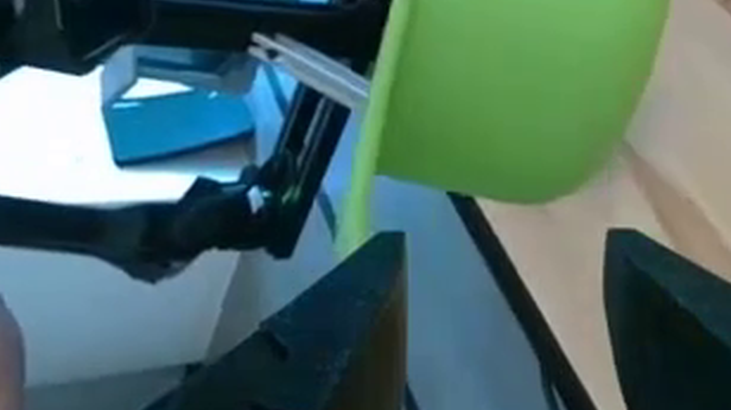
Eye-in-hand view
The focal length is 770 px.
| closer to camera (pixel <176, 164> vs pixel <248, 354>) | pixel <248, 354> |
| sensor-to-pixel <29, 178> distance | 309.8 cm |
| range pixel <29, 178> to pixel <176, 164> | 57.1 cm |
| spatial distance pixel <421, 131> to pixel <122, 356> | 385.6 cm |
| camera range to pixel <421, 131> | 14.3 cm |
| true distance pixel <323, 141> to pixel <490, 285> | 26.1 cm |
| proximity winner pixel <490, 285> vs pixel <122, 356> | pixel <490, 285> |
